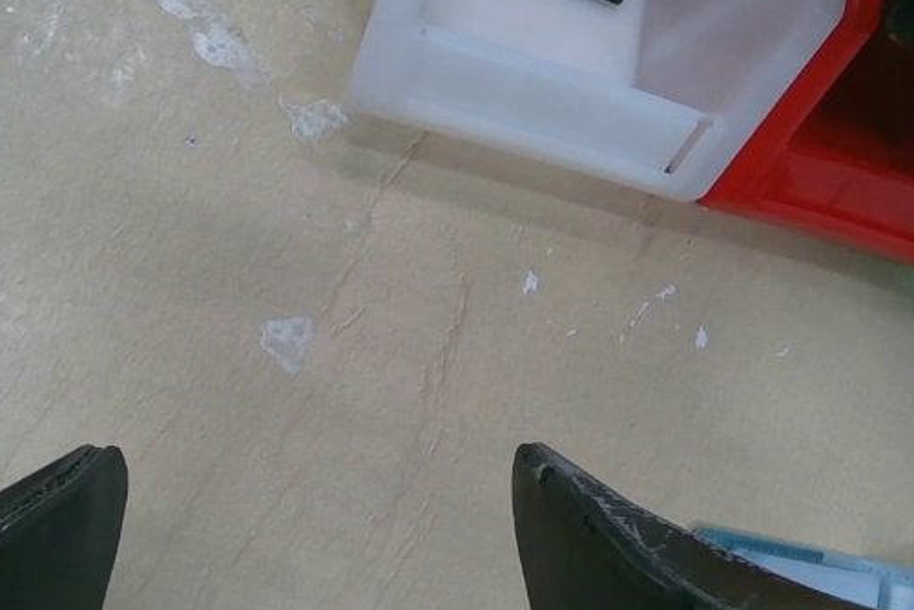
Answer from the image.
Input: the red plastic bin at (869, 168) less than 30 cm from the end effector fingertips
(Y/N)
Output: Y
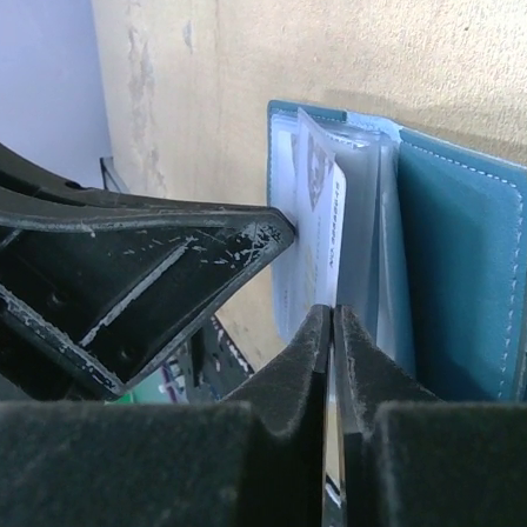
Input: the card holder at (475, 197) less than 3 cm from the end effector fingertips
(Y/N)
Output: N
